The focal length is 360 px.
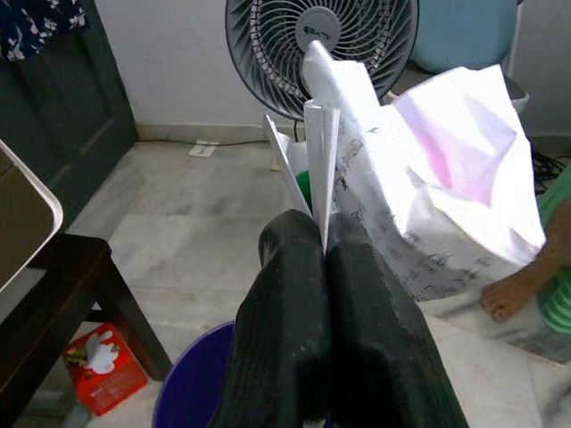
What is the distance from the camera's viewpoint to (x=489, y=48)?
1.01 m

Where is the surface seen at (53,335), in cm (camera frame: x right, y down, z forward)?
(-30.1, 16.2, 47.4)

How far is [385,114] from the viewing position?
103 millimetres

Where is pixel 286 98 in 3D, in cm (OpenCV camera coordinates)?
(0.2, -16.9, 54.5)

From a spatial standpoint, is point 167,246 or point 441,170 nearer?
point 441,170

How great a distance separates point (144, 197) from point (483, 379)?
1.12 meters

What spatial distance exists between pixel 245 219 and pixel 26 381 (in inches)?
30.60

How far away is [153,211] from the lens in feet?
4.00

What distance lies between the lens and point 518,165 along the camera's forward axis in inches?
4.05

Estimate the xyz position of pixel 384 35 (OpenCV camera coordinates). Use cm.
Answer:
(13.3, -23.5, 48.2)

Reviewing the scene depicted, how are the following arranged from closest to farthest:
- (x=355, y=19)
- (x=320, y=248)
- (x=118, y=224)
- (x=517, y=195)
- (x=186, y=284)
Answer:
(x=320, y=248) → (x=517, y=195) → (x=355, y=19) → (x=186, y=284) → (x=118, y=224)

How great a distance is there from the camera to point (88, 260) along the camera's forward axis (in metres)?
0.53

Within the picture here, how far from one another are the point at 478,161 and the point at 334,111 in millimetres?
52

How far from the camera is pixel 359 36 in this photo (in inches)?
19.24

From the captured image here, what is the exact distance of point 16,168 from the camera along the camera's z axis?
0.40 meters

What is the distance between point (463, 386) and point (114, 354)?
0.75 meters

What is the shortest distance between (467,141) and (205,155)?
139.7cm

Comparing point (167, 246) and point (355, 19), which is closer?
point (355, 19)

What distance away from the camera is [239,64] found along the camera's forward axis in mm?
525

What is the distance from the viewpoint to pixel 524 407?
2.496 ft

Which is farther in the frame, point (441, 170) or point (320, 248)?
point (441, 170)

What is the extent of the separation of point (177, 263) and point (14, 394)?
0.63 meters

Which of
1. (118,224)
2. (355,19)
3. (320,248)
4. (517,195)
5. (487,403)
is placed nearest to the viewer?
(320,248)
